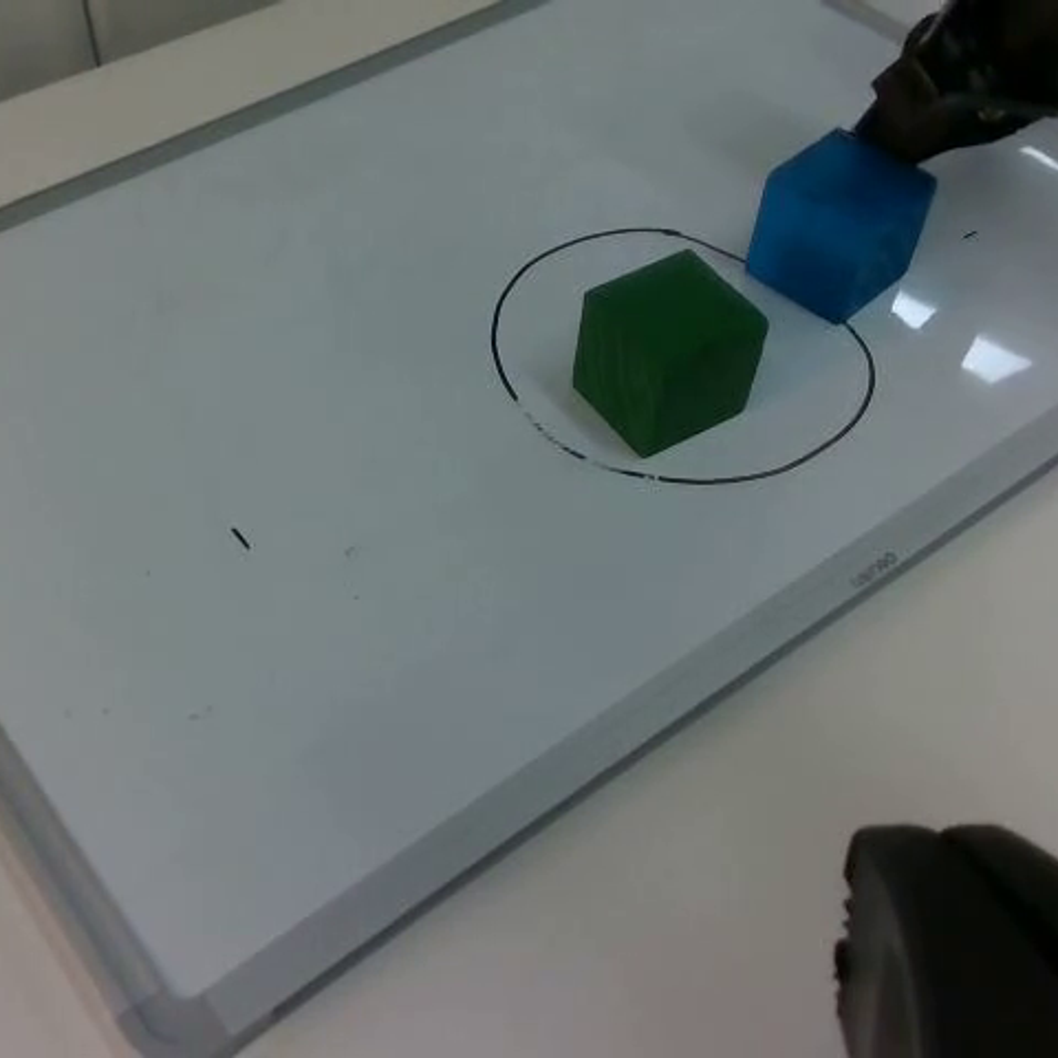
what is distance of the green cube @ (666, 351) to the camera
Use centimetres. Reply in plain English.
The distance between the lens and the green cube @ (666, 351) is 48.4 cm.
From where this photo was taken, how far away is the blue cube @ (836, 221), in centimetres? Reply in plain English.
In camera coordinates, the blue cube @ (836, 221) has a depth of 53.5 cm.
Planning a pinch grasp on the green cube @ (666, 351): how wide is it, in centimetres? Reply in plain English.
For the green cube @ (666, 351), the width is 7.2 cm.
